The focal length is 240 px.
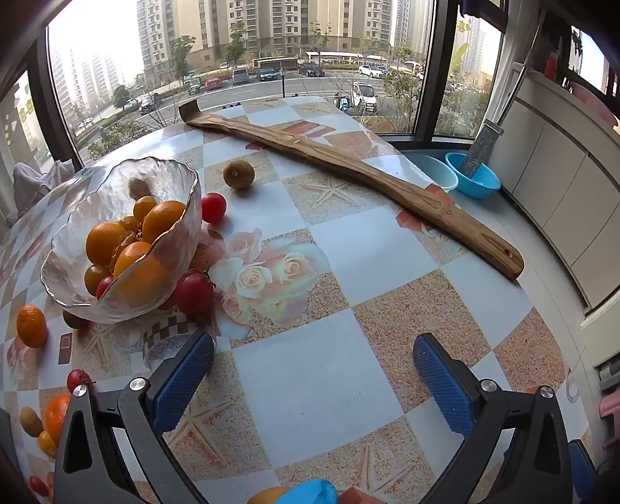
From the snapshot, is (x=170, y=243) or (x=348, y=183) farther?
(x=348, y=183)

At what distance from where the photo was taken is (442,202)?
0.525ft

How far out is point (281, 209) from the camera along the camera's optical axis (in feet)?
0.558

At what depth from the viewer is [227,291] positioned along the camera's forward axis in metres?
0.131

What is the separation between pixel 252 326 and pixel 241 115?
12.17 inches

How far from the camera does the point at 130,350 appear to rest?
105mm

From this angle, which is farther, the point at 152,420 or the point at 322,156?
the point at 322,156

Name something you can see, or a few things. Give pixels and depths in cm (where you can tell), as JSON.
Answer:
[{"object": "table", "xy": [349, 252], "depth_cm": 14.6}, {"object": "orange", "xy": [32, 326]}, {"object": "glass bowl", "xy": [116, 248]}, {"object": "long wooden board", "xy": [349, 163], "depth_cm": 18.4}, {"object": "red tomato", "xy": [213, 207], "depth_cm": 15.0}, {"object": "brown kiwi", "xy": [239, 175], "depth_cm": 17.3}]

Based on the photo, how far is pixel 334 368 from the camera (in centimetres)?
10.6

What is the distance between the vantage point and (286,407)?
95 mm

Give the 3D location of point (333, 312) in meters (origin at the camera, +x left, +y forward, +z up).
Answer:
(-0.011, 0.123, -0.025)

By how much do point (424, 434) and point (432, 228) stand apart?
0.134 meters

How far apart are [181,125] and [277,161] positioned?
22.5cm

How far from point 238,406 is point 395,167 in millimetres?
221

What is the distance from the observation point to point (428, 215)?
0.153 meters

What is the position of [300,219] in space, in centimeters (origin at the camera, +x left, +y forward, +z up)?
(0.8, 16.4, 3.1)

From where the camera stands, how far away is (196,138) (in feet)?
0.847

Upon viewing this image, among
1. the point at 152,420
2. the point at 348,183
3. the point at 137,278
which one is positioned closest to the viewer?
the point at 152,420
